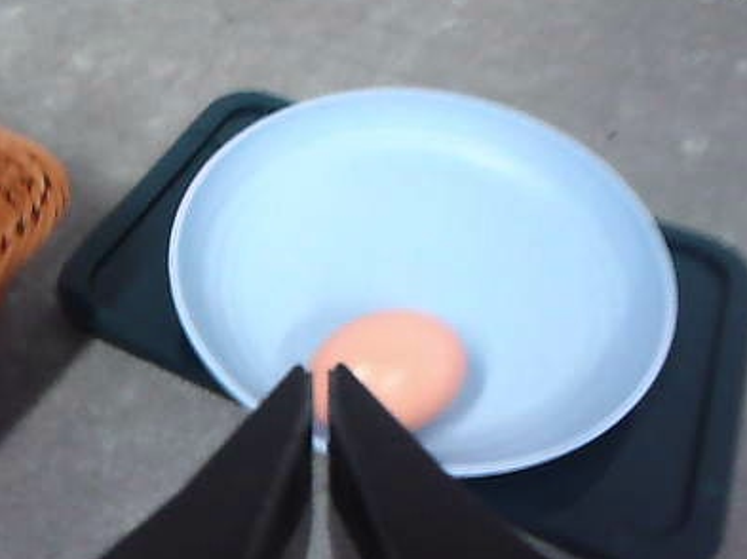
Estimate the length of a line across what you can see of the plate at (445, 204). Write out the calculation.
True span ≈ 19.6 cm
Edge pixels: (187, 193), (667, 352)
Apparent span = √((667 − 187)² + (352 − 193)²) = 506 px
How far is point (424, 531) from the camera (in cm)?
7.9
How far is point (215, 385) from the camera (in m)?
0.329
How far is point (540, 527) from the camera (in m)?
0.292
